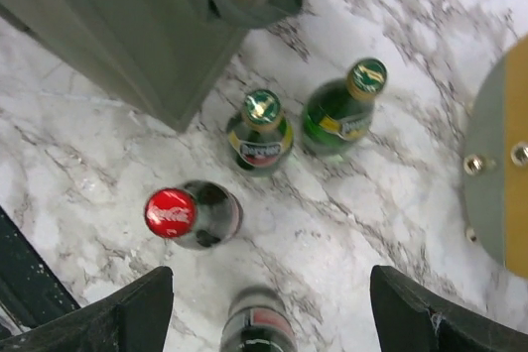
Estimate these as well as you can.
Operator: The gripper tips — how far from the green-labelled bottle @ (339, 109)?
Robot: approx. 21.3 centimetres
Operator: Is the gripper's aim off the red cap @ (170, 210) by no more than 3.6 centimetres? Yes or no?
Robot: no
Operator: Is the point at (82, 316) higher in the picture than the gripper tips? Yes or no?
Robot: no
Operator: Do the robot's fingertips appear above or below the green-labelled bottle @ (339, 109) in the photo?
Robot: below
